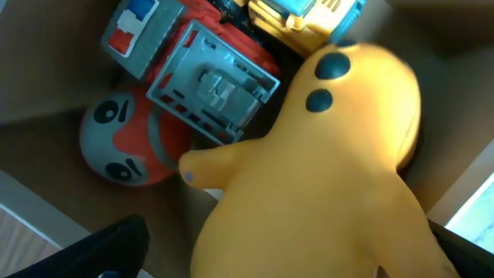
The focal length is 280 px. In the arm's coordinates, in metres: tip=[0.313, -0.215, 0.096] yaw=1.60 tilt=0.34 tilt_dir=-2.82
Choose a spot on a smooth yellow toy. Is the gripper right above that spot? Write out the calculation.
Smooth yellow toy: pixel (339, 175)
Going straight down, the gripper lands at: (270, 230)
Gap right in the image: about 0.023 m
Gap up in the image: about 0.020 m
Image right, in the arm's axes = (cos(yaw), sin(yaw)) = (cos(1.60), sin(1.60)) = (-0.029, 1.000)
Image up, in the arm's axes = (-sin(yaw), cos(yaw)) = (-1.000, -0.029)
Move = gap right * image right + gap up * image up = 0.023 * (-0.029, 1.000) + 0.020 * (-1.000, -0.029) = (-0.021, 0.022) m
Target = tip + move = (0.313, -0.215) + (-0.021, 0.022) = (0.292, -0.193) m
Distance to move = sqrt((-0.021)^2 + 0.022^2) = 0.030 m
Lined up (within 0.02 m)? 0.030 >= 0.02, so no
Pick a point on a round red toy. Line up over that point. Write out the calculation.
Round red toy: pixel (127, 141)
Going straight down, the gripper lands at: (270, 230)
Gap right in the image: about -0.079 m
Gap up in the image: about 0.022 m
Image right, in the arm's axes = (cos(yaw), sin(yaw)) = (cos(1.60), sin(1.60)) = (-0.029, 1.000)
Image up, in the arm's axes = (-sin(yaw), cos(yaw)) = (-1.000, -0.029)
Move = gap right * image right + gap up * image up = -0.079 * (-0.029, 1.000) + 0.022 * (-1.000, -0.029) = (-0.020, -0.080) m
Target = tip + move = (0.313, -0.215) + (-0.020, -0.080) = (0.293, -0.295) m
Distance to move = sqrt((-0.020)^2 + (-0.080)^2) = 0.082 m
Lined up before moving (within 0.02 m)? 0.082 >= 0.02, so no
